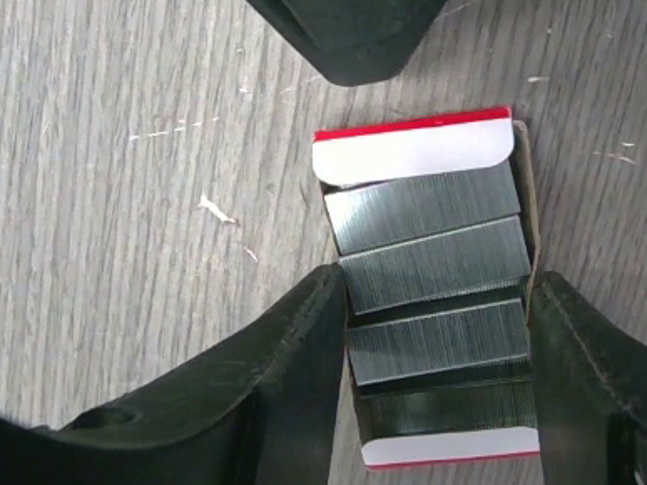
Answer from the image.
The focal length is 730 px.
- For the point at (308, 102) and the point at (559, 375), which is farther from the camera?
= point at (308, 102)
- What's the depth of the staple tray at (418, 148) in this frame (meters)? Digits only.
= 0.133
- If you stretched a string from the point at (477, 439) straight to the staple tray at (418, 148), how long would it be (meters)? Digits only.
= 0.061
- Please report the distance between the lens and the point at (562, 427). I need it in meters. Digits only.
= 0.096
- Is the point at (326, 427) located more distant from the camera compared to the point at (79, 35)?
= nope
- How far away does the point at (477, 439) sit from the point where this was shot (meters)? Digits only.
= 0.146
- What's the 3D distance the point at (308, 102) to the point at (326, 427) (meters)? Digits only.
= 0.064
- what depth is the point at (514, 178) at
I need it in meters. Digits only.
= 0.132
